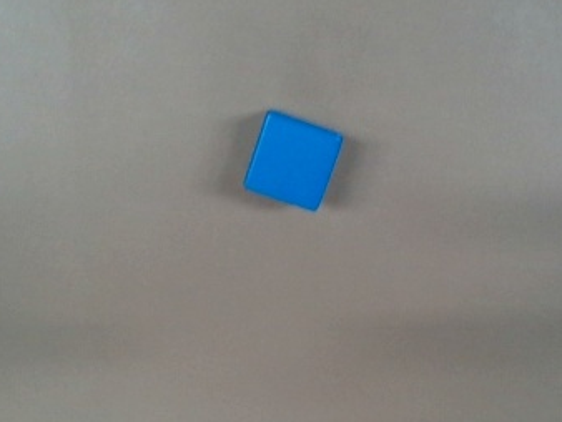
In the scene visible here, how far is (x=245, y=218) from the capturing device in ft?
1.497

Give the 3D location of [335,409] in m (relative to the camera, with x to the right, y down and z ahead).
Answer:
(0.042, 0.153, 0.484)

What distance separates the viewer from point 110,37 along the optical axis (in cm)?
43.4

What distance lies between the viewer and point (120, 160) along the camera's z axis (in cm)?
44.9

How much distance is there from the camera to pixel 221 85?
0.439m

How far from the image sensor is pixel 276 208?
1.491ft

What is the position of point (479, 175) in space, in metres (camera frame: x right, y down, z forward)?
(0.138, -0.024, 0.449)

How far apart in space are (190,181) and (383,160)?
13.4 centimetres

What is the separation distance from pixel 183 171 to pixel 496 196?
218mm

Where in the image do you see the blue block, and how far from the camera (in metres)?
[293,158], 0.399 metres

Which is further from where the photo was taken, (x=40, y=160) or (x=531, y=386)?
(x=531, y=386)

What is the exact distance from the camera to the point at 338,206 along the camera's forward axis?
17.88 inches

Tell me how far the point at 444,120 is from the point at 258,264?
16.3 centimetres

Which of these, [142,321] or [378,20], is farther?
[142,321]

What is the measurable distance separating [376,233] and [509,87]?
0.432 ft

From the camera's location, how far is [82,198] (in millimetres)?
454

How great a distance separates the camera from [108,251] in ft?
1.515
